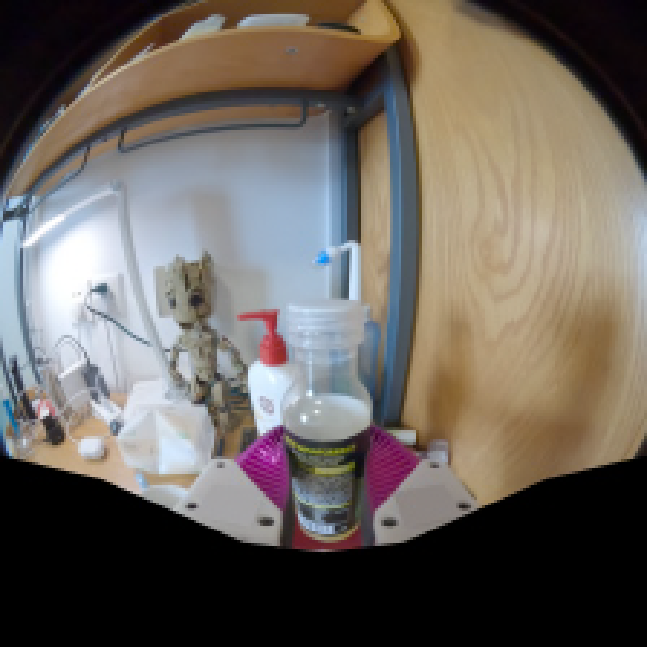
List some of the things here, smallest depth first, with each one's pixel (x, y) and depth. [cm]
1. white pump bottle: [270, 379], 23.0 cm
2. white tissue pack: [157, 434], 23.9 cm
3. clear wash bottle: [371, 348], 34.4 cm
4. white power outlet: [114, 301], 35.5 cm

